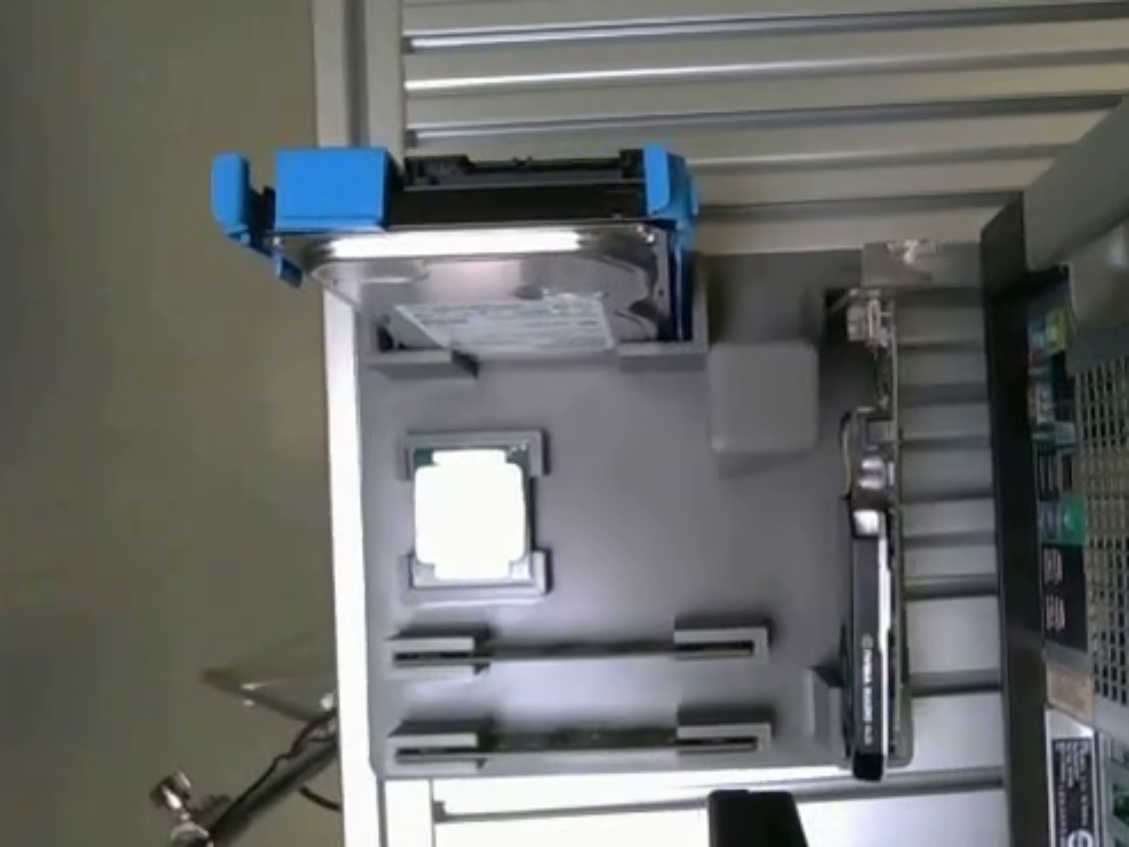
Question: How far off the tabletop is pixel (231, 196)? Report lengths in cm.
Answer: 15.9 cm.

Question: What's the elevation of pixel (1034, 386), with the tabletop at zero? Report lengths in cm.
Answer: 2.0 cm.

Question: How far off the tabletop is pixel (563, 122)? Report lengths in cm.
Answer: 0.0 cm.

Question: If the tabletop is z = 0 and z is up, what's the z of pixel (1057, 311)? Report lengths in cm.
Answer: 4.2 cm.

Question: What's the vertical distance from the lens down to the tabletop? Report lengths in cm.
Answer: 36.1 cm.

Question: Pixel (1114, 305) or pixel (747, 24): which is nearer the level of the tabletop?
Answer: Pixel (747, 24).

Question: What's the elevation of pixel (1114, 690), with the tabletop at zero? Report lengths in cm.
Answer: 6.1 cm.

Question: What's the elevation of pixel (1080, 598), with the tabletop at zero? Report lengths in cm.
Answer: 4.2 cm.

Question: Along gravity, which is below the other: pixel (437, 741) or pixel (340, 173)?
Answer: Pixel (437, 741).

